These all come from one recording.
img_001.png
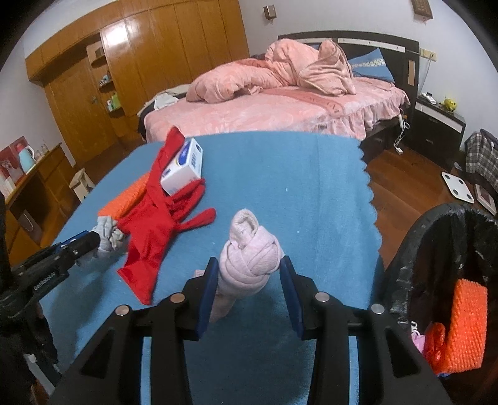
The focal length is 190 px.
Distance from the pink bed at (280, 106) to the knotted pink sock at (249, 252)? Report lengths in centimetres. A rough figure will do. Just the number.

74

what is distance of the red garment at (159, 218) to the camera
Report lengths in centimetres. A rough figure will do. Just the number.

19

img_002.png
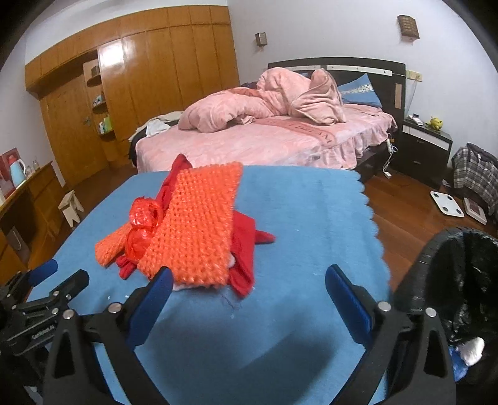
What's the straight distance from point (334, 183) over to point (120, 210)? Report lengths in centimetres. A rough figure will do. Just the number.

44

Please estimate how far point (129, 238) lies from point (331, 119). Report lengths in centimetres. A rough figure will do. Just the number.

103

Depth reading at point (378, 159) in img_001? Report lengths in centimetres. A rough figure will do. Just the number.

109

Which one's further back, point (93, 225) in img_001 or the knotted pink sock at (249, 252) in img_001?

point (93, 225) in img_001

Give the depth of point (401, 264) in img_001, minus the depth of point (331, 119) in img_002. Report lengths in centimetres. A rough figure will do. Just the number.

-74

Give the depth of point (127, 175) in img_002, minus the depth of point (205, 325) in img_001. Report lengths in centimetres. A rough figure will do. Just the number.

201

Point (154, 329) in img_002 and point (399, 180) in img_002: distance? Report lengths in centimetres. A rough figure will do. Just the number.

173

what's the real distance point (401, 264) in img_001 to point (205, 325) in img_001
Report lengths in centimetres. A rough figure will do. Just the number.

16

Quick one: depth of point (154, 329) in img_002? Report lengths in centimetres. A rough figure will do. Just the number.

15

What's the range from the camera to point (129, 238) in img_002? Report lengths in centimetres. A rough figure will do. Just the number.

20

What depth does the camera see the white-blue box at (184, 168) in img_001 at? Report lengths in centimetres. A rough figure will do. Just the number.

25

